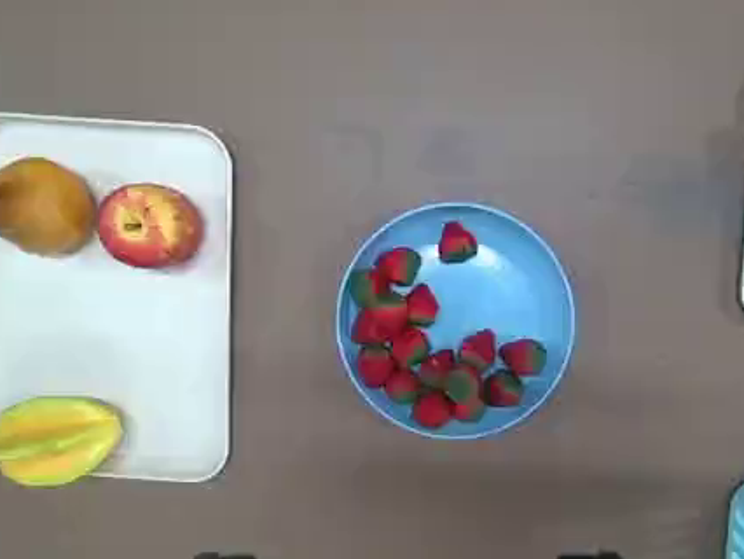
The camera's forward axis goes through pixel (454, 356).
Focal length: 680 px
### in camera coordinates (x right, y down, z forward), what is the position of the red apple? use mm.
-232, -99, 518

